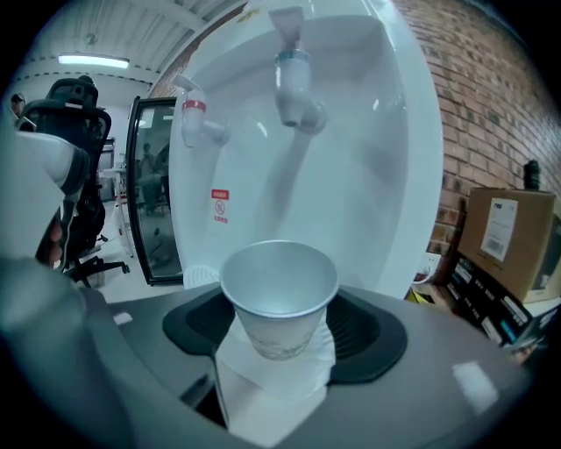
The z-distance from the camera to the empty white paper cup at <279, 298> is 9.6 cm.
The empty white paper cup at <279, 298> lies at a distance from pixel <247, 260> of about 4.1 cm.
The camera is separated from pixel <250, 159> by 13.5 cm.
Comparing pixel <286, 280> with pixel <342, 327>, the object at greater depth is pixel <286, 280>.
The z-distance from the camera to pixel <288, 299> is 9.6 cm.
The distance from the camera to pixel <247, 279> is 9.0 cm.
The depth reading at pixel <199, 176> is 16.2 cm.
